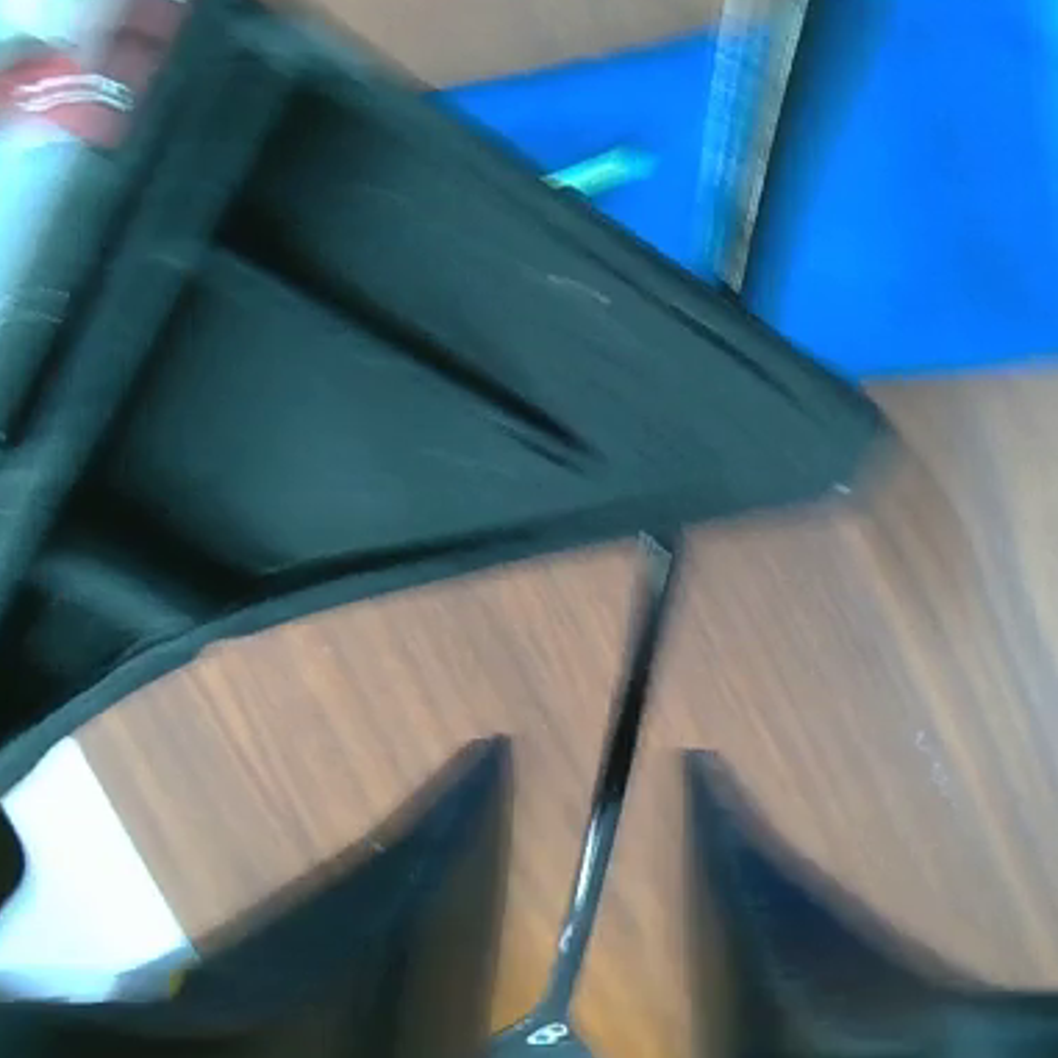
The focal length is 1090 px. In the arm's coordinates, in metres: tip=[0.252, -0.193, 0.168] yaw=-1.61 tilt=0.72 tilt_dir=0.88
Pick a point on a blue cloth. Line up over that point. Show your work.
Blue cloth: pixel (964, 212)
Going straight down, the gripper lands at: (975, 476)
Offset right in the image ≈ -0.001 m
Offset up in the image ≈ 0.063 m
Image right, in the arm's axes = (cos(yaw), sin(yaw)) = (cos(-1.61), sin(-1.61)) = (-0.039, -0.999)
Image up, in the arm's axes = (-sin(yaw), cos(yaw)) = (0.999, -0.039)
Move = offset right · image right + offset up · image up = -0.001 · (-0.039, -0.999) + 0.063 · (0.999, -0.039) = (0.063, -0.001) m
Target = tip + move = (0.252, -0.193) + (0.063, -0.001) = (0.315, -0.194) m
Length of the move = √(0.063² + (-0.001)²) = 0.063 m
Lined up before the move (within 0.02 m)? 0.063 ≥ 0.02, so no
